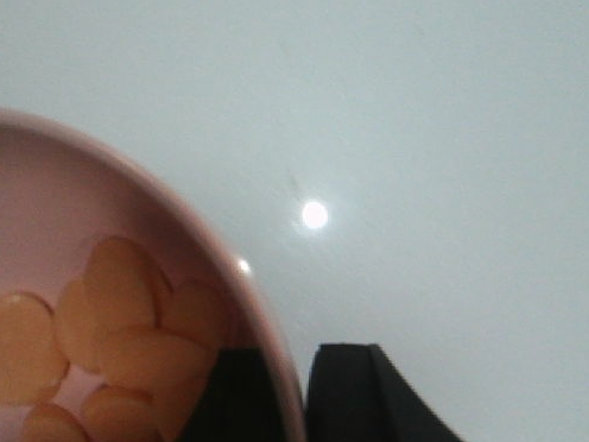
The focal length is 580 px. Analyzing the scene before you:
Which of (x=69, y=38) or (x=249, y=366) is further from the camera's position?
(x=69, y=38)

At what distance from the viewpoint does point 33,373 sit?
0.487ft

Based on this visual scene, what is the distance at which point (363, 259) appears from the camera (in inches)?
12.10

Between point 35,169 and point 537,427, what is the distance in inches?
9.50

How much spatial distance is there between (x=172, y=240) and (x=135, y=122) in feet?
0.80

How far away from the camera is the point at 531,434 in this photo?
0.26m

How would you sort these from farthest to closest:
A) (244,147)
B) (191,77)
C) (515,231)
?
(191,77)
(244,147)
(515,231)

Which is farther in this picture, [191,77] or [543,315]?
[191,77]

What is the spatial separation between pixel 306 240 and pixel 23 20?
0.26 metres

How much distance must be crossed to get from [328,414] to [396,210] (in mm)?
237

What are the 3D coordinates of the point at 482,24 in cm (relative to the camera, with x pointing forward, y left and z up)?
(38.0, -12.0, 12.5)

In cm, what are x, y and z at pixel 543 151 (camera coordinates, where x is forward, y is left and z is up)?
(33.4, -14.0, 3.9)

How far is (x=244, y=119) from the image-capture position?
0.36m

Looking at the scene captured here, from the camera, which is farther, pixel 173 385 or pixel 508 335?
pixel 508 335

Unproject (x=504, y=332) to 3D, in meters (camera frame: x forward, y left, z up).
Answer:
(0.286, -0.102, -0.054)

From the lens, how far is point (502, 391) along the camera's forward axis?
0.896 feet

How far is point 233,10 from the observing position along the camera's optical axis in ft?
1.31

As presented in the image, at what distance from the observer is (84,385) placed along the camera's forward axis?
0.15 meters

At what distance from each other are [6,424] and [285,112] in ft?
0.82

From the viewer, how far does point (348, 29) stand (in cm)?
38.6

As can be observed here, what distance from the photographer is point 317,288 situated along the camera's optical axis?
300 mm

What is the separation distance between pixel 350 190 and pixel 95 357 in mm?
207

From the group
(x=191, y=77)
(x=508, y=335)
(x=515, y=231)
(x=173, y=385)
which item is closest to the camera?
(x=173, y=385)
